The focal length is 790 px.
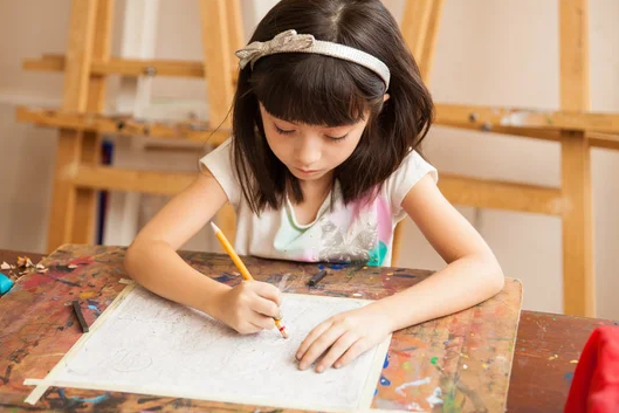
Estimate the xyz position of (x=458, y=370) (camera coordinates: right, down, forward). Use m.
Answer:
(0.18, 0.20, 0.96)

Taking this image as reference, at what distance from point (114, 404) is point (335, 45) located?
1.98 feet

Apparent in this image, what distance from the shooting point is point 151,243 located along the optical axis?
1302 millimetres

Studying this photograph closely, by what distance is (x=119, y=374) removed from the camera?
0.96 meters

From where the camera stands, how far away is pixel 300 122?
46.6 inches

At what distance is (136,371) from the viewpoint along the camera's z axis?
3.19 ft

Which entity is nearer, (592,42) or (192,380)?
(192,380)

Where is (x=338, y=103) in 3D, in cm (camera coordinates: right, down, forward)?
(4, -15, 117)

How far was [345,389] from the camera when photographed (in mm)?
928

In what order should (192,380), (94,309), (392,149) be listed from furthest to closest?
(392,149) → (94,309) → (192,380)

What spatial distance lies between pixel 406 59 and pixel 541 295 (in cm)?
132

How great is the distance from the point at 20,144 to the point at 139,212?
51 cm

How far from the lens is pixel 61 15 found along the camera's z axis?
258 centimetres

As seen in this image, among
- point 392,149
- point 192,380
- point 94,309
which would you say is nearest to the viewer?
point 192,380

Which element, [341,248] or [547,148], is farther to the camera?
[547,148]

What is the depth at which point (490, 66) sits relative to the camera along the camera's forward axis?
2243mm

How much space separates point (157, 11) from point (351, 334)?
1658 mm

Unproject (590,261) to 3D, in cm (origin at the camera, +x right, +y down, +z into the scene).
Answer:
(69, 14, 195)

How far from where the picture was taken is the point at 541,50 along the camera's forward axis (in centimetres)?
220

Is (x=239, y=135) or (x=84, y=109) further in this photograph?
(x=84, y=109)

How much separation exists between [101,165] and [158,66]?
0.37 m

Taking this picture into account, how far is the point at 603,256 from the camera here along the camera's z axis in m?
2.32

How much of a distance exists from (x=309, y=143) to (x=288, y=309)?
253 millimetres
